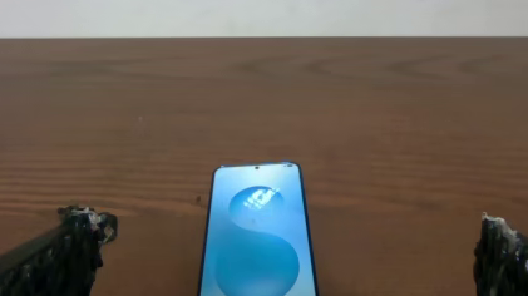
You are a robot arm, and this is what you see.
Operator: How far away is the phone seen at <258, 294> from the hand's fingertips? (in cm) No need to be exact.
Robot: 18
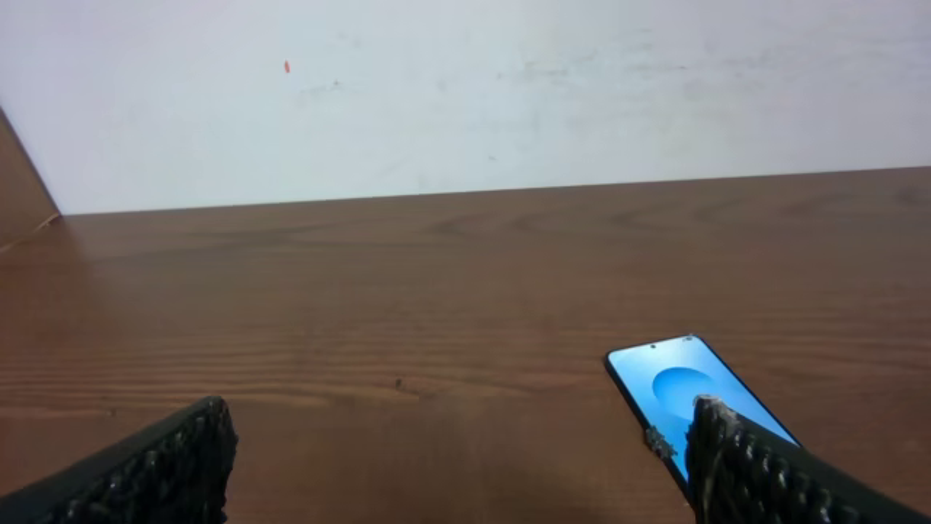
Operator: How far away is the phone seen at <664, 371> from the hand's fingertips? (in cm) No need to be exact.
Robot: 26
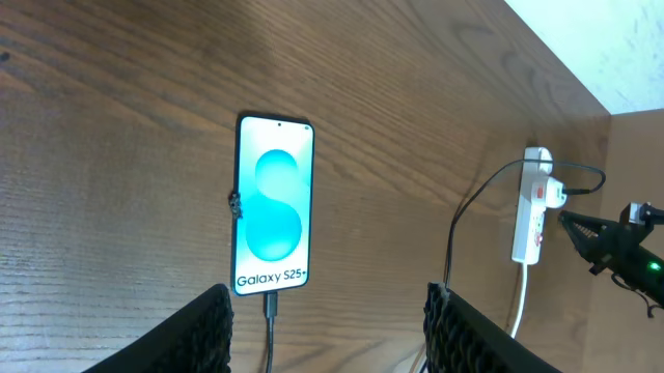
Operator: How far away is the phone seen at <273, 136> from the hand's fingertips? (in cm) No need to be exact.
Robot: 23
